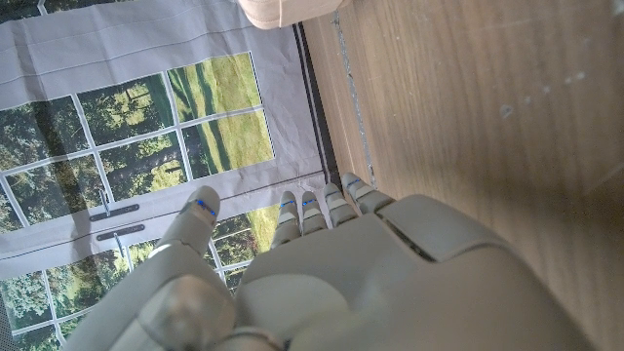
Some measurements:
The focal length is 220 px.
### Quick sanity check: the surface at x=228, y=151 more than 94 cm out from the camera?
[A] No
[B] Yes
A

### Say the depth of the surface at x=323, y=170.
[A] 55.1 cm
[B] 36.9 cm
A

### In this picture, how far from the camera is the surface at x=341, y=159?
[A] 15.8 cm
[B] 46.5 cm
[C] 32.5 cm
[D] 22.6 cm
B

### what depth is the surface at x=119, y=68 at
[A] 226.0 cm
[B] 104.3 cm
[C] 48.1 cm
C

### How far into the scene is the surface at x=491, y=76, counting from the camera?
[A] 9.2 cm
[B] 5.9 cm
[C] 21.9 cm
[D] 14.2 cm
A

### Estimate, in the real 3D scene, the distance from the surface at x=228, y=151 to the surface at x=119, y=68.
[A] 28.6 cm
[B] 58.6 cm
A

